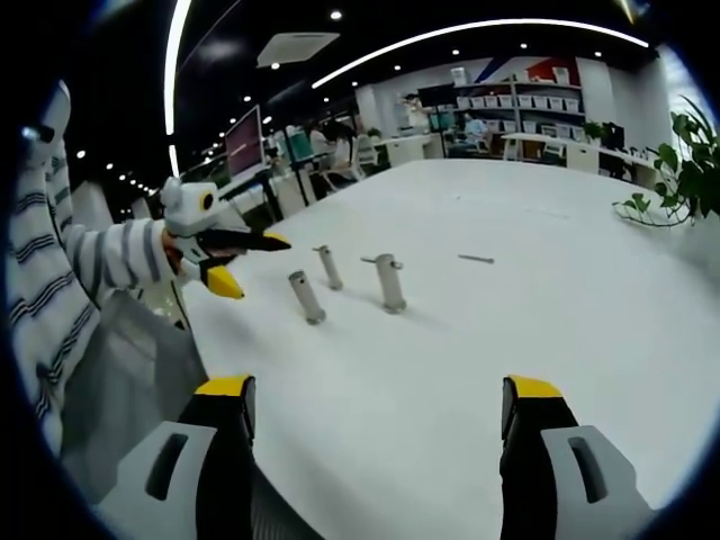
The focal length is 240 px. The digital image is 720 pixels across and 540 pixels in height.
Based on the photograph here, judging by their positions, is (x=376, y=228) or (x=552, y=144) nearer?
(x=376, y=228)

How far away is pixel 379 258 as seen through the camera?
23.8cm

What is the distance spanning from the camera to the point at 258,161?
70.1 centimetres

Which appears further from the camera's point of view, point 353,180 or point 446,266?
point 353,180

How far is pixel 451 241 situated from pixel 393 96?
5.93 meters

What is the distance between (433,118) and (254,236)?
12.970 feet

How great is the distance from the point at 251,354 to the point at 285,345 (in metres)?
0.05

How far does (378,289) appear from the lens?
305 millimetres

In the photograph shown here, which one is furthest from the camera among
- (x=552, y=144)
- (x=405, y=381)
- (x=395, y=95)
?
(x=395, y=95)

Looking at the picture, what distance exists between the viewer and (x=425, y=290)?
11.02 inches

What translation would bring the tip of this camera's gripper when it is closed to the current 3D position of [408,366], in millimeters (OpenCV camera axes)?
(29, 20, 75)

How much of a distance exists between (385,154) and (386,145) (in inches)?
8.11

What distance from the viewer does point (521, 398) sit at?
76 mm

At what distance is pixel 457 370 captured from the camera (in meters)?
0.18

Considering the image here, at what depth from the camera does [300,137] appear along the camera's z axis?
5.626 ft

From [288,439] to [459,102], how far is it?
557.0 centimetres

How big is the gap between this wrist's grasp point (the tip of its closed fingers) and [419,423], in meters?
0.07

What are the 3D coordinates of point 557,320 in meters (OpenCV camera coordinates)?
(0.191, 0.047, 0.188)

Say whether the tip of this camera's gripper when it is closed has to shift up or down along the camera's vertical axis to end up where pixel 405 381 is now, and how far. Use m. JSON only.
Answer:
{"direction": "down", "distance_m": 0.029}

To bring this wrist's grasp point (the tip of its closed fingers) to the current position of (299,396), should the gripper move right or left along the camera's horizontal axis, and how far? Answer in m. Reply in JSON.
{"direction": "left", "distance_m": 0.071}

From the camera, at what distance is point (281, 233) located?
1.973 ft

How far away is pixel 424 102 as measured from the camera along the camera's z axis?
3033 mm

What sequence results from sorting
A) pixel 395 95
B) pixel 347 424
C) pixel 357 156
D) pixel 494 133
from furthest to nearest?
pixel 395 95 > pixel 494 133 > pixel 357 156 > pixel 347 424

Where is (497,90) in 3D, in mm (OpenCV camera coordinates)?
(2480, -3620, 3137)

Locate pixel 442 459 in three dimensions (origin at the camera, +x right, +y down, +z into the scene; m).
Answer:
(0.050, 0.129, 0.124)

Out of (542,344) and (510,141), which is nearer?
(542,344)

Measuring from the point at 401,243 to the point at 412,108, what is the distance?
456.4cm
